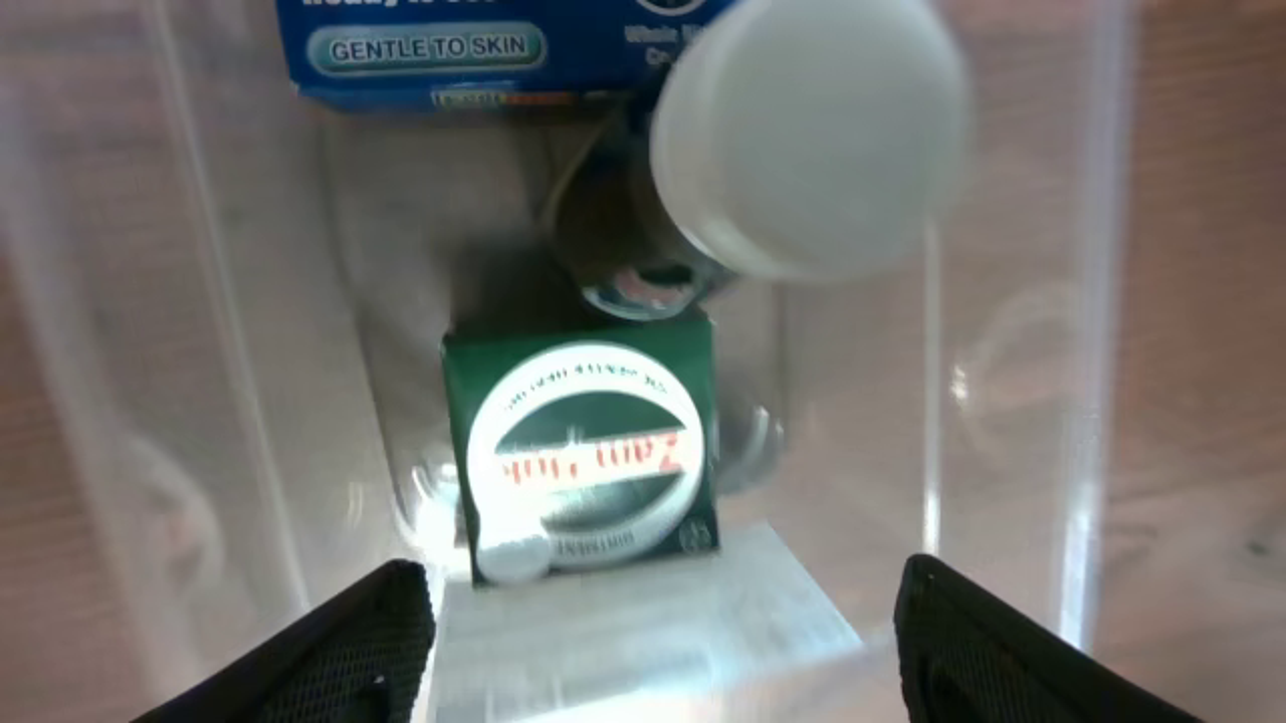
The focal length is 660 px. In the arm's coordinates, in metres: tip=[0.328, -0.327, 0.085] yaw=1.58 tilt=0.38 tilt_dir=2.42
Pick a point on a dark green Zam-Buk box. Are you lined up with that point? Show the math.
Dark green Zam-Buk box: pixel (583, 408)
Going straight down, the gripper lands at: (580, 467)
Error right in the image ≈ 0.001 m
Error up in the image ≈ 0.014 m
Image right, in the arm's axes = (cos(yaw), sin(yaw)) = (cos(1.58), sin(1.58)) = (-0.009, 1.000)
Image up, in the arm's axes = (-sin(yaw), cos(yaw)) = (-1.000, -0.009)
Move = error right × image right + error up × image up = 0.001 × (-0.009, 1.000) + 0.014 × (-1.000, -0.009) = (-0.014, 0.001) m
Target = tip + move = (0.328, -0.327) + (-0.014, 0.001) = (0.314, -0.326) m
Length of the move = √((-0.014)² + 0.001²) = 0.014 m
Lined up (within 0.02 m)? 0.014 < 0.02, so yes
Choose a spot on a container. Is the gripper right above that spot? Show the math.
Container: pixel (256, 237)
Going straight down, the gripper lands at: (580, 467)
Error right in the image ≈ -0.073 m
Error up in the image ≈ 0.051 m
Image right, in the arm's axes = (cos(yaw), sin(yaw)) = (cos(1.58), sin(1.58)) = (-0.009, 1.000)
Image up, in the arm's axes = (-sin(yaw), cos(yaw)) = (-1.000, -0.009)
Move = error right × image right + error up × image up = -0.073 × (-0.009, 1.000) + 0.051 × (-1.000, -0.009) = (-0.050, -0.073) m
Target = tip + move = (0.328, -0.327) + (-0.050, -0.073) = (0.278, -0.400) m
Length of the move = √((-0.050)² + (-0.073)²) = 0.088 m
Lined up (within 0.02 m)? 0.088 ≥ 0.02, so no
